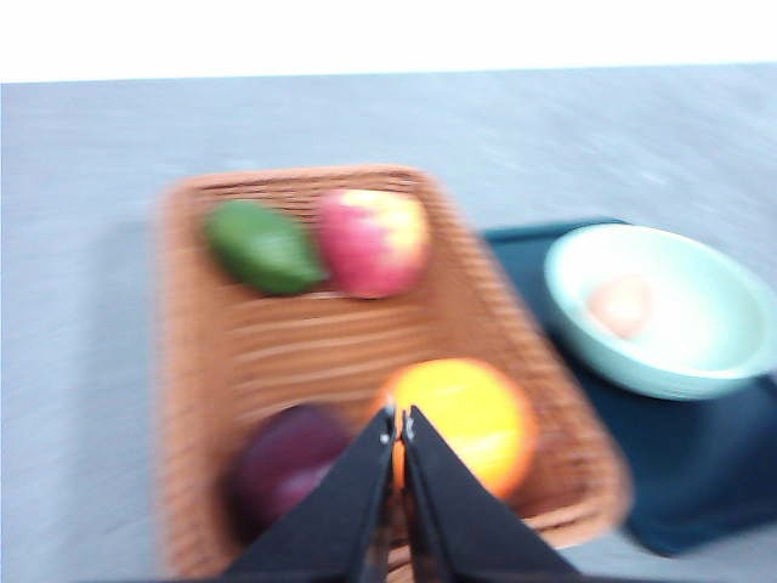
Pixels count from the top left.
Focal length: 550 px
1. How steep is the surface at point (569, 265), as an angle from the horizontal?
Roughly 61°.
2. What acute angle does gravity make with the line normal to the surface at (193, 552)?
Roughly 44°.
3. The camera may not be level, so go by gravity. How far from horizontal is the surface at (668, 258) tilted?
Roughly 65°.
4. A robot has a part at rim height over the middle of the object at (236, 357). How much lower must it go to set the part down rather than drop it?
Roughly 5.4 centimeters.
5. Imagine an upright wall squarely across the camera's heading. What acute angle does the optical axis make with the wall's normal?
Roughly 44°.
